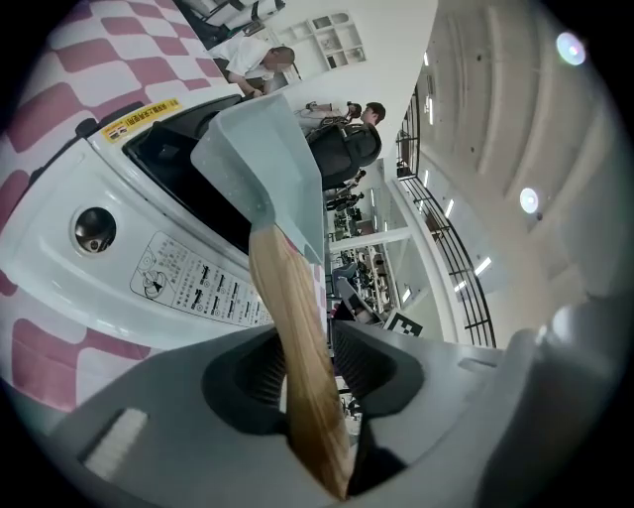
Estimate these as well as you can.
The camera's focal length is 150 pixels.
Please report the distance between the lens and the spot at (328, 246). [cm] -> 433.1 cm.
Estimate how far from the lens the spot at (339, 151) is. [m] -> 0.708 m.
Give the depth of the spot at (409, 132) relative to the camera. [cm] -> 367.1 cm.
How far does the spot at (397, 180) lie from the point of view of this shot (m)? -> 4.725 m.
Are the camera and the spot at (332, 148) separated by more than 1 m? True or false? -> False.
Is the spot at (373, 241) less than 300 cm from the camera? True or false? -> False.
